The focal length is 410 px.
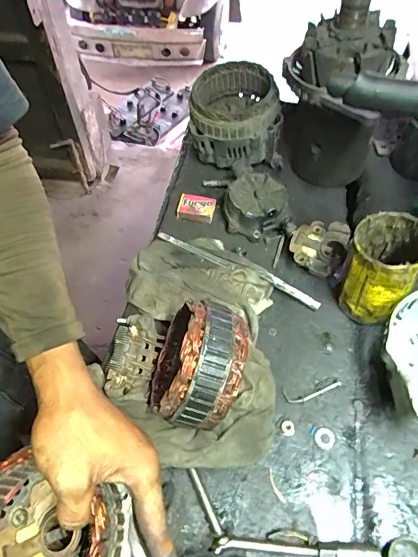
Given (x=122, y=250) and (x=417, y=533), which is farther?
(x=122, y=250)

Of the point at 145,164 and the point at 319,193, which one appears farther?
the point at 145,164

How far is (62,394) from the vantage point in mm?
295

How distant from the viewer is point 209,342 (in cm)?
34.7

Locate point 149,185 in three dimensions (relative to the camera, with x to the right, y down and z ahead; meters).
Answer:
(-0.281, -0.440, 1.922)

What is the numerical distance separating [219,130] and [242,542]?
0.504m

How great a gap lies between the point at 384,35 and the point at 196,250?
13.33 inches

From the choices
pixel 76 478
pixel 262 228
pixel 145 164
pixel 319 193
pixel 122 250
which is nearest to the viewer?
pixel 76 478

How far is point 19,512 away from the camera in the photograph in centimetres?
34.6

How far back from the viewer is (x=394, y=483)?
0.395m

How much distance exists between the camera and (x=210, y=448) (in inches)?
14.99

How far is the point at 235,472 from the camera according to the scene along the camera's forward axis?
40.3cm

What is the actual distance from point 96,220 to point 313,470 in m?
1.522

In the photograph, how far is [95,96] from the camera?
1889mm

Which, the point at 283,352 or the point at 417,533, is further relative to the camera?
the point at 283,352

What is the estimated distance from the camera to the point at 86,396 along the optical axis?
0.301m

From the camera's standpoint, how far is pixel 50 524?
34.2cm

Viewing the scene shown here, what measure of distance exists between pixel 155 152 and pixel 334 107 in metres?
1.649

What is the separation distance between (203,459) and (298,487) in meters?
0.095

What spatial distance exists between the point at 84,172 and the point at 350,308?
1528 millimetres

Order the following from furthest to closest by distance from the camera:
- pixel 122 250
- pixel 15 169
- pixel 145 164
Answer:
pixel 145 164, pixel 122 250, pixel 15 169

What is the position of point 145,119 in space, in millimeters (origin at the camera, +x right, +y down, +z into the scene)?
(-339, -850, 2180)

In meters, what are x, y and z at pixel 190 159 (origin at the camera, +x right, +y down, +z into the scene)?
(-0.031, -0.202, 0.694)
